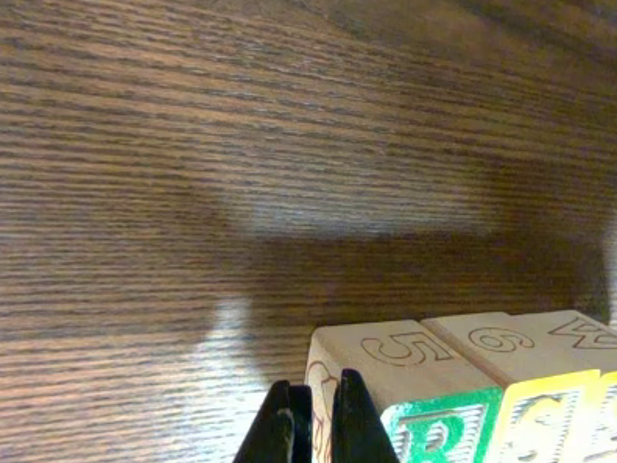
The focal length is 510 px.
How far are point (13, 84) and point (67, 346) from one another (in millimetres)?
48

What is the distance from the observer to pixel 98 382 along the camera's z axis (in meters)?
0.10

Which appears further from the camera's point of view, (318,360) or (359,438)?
(318,360)

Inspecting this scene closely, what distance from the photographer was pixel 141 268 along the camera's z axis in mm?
97

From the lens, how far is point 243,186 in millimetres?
101

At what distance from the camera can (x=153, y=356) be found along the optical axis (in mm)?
103

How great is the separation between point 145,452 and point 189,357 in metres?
0.02

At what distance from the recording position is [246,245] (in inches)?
4.13

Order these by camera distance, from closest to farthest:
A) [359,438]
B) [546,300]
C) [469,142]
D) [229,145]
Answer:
[359,438], [229,145], [469,142], [546,300]

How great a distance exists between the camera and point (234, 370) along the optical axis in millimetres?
112

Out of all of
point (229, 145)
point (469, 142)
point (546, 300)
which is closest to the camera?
point (229, 145)

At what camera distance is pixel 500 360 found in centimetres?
11.1

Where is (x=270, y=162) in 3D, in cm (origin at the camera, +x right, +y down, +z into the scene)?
(-0.8, -1.4, 10.2)

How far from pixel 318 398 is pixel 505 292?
6.4cm

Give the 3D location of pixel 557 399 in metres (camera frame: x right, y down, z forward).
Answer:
(0.055, 0.037, 0.112)

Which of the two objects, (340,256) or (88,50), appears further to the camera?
(340,256)

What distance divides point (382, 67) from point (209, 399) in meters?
0.08

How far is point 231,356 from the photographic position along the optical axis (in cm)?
11.1

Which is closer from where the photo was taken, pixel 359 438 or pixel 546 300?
pixel 359 438

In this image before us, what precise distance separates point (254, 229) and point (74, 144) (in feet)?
0.12

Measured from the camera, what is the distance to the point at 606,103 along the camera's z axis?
0.14 m

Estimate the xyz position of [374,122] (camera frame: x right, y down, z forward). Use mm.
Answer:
(14, -24, 109)

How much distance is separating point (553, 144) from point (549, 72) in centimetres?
1.9
